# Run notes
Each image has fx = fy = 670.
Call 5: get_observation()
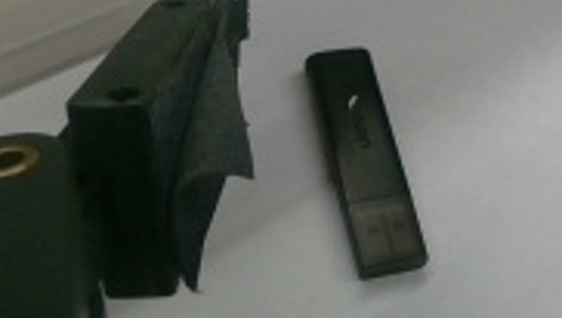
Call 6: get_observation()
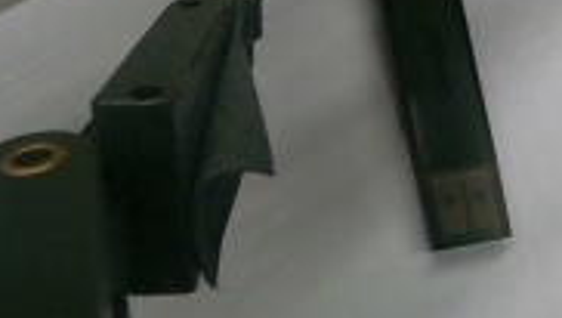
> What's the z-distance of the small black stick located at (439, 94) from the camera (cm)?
13.4cm
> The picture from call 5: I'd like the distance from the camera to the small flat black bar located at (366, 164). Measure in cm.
16.2cm
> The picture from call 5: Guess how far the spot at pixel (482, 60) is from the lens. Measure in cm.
19.0cm
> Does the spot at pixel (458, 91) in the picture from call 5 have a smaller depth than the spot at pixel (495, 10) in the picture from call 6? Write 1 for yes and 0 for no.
0
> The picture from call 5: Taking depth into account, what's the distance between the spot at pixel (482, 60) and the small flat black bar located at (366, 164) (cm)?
5.7cm
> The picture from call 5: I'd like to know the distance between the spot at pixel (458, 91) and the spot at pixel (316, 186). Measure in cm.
5.1cm
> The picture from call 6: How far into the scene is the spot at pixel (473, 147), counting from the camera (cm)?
13.2cm
